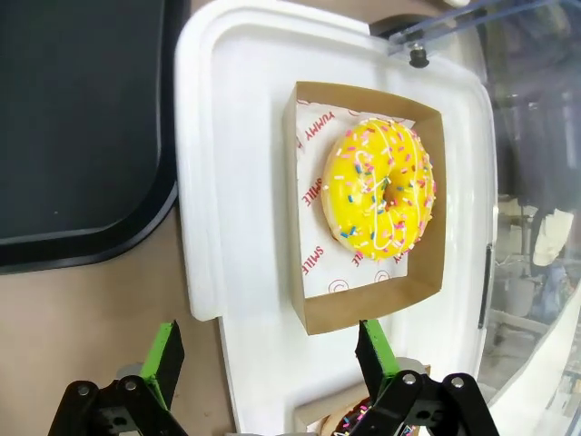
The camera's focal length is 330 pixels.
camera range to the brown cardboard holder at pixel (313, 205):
8.3 inches
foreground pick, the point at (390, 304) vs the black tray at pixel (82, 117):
the black tray at pixel (82, 117)
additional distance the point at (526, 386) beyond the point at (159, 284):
13.8 inches
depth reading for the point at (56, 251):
5.4 inches
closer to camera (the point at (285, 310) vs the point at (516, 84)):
the point at (285, 310)
